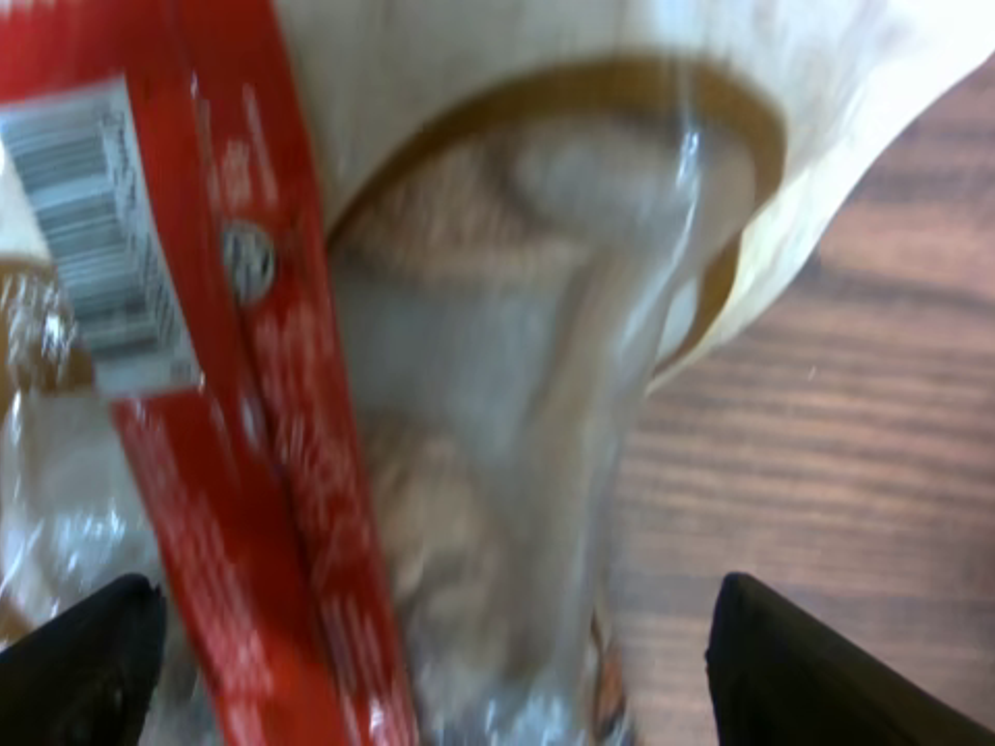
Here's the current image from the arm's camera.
**Question:** My fingers vs the red stick pack: how far apart, left to right (millimetres)?
**Answer:** 29 mm left

**Question:** Tell me how much farther the gripper must advance to line up with the red stick pack. (in millimetres)
**Answer:** 7 mm

**Question:** Which one, up or down in the camera frame, makes the tool point straight at the red stick pack?
**Answer:** up

